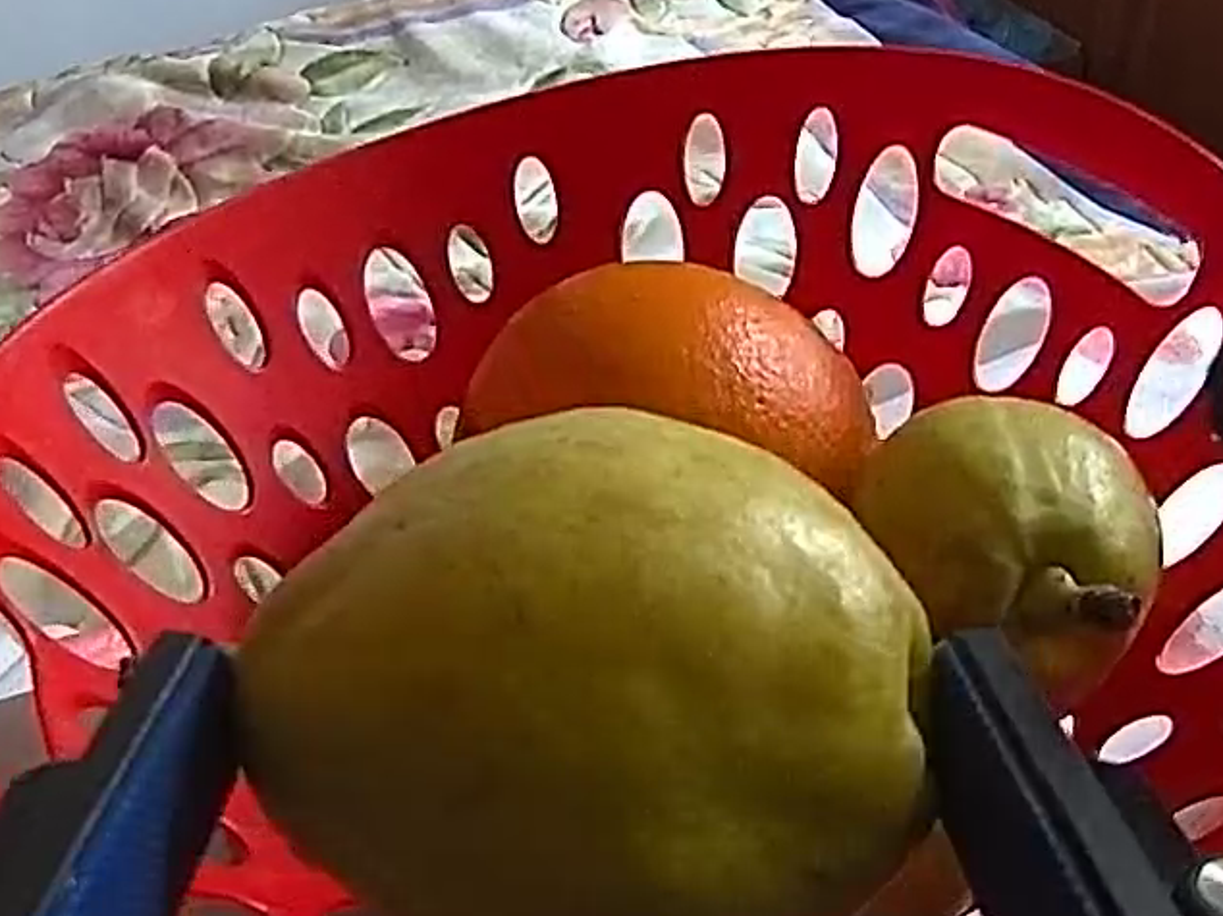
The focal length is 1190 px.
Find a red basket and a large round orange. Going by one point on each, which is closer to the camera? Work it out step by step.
Red basket: pixel (259, 326), depth ≈ 24.5 cm
Large round orange: pixel (697, 344), depth ≈ 21.2 cm
Depths: 21.2 < 24.5
Answer: large round orange
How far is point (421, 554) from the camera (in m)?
0.10
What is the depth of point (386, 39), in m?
1.10
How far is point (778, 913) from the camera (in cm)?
8.9
